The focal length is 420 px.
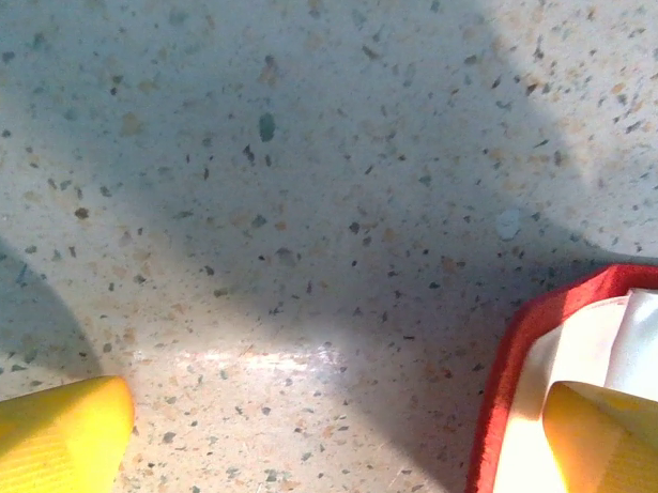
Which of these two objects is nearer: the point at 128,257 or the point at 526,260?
the point at 128,257

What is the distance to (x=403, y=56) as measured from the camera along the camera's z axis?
8.9cm

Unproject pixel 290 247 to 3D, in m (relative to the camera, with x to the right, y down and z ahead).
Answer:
(-0.009, 0.000, 0.095)

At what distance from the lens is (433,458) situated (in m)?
0.121

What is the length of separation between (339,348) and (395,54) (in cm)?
6.9

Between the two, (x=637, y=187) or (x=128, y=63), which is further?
(x=637, y=187)

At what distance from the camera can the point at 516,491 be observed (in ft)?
0.363

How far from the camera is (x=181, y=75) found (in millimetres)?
81

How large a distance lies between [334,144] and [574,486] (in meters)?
0.086

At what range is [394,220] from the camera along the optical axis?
9.8 centimetres

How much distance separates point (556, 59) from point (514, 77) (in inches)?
0.45

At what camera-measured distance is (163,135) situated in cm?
8.3

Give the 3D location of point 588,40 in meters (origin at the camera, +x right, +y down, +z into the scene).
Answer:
(0.060, -0.048, 0.096)

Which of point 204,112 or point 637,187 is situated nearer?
point 204,112

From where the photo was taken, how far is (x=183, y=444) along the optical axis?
10.3 centimetres

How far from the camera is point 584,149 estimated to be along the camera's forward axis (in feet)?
0.339

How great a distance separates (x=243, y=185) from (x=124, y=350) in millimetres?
46

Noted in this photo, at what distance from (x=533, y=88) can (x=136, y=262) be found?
0.098 meters

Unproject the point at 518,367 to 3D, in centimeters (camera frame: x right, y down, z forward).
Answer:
(4.6, 2.9, 10.0)

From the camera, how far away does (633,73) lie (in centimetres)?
10.1
